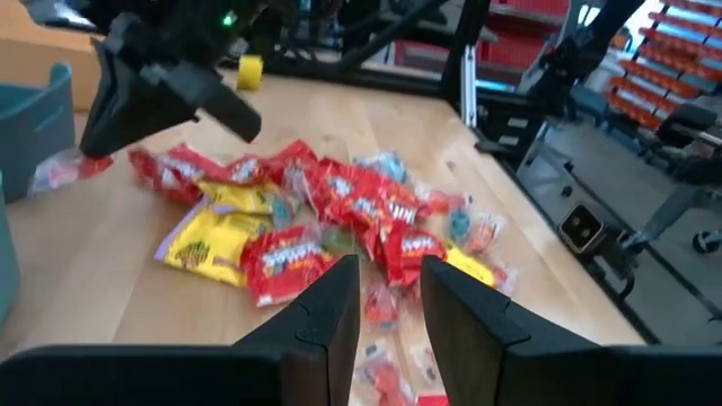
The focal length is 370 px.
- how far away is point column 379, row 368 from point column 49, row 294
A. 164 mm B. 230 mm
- B
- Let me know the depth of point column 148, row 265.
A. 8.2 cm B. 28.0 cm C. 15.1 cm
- B
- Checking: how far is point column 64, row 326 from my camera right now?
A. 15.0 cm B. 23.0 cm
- B
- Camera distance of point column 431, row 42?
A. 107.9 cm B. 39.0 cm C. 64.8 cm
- A
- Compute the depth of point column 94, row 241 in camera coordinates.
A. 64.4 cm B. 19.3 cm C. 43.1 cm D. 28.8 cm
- D
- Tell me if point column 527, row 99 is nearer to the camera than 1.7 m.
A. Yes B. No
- A
